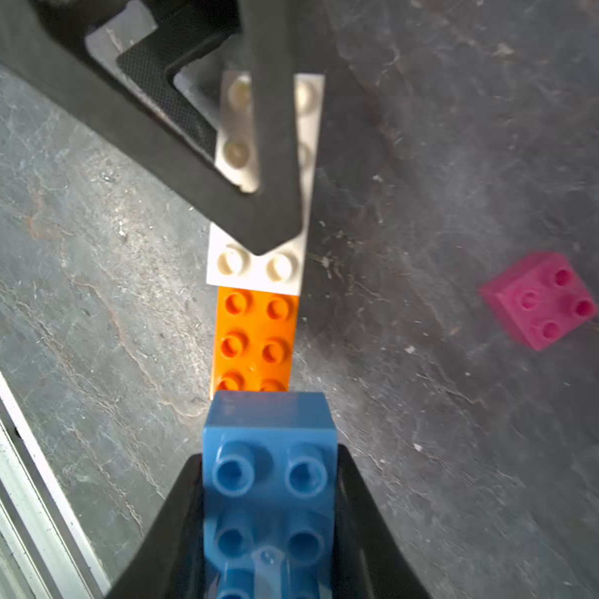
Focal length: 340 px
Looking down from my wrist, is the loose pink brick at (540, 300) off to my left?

No.

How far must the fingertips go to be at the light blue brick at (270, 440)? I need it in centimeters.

2.7cm.

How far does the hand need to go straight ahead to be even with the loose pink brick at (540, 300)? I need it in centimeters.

7.2cm.

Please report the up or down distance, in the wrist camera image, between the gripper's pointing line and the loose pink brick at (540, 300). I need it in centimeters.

1.6cm up.

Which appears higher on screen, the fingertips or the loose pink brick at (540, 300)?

The loose pink brick at (540, 300).

